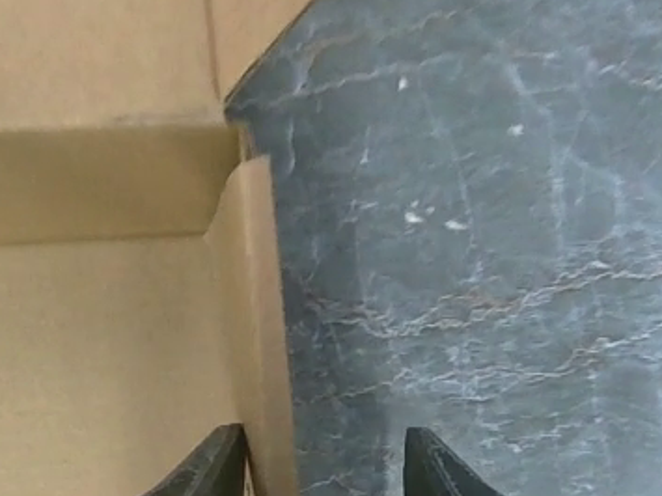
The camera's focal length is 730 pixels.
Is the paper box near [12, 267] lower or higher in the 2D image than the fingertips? higher
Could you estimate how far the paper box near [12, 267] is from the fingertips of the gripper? ~0.082 metres
